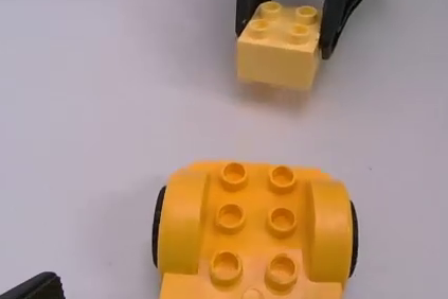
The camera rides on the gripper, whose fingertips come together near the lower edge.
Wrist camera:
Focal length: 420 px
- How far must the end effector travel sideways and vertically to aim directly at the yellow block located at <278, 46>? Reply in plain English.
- Move 0.006 m to the right and 0.034 m up to align with the yellow block located at <278, 46>.
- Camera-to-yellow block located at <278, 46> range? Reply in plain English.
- It's roughly 0.170 m from the lens.
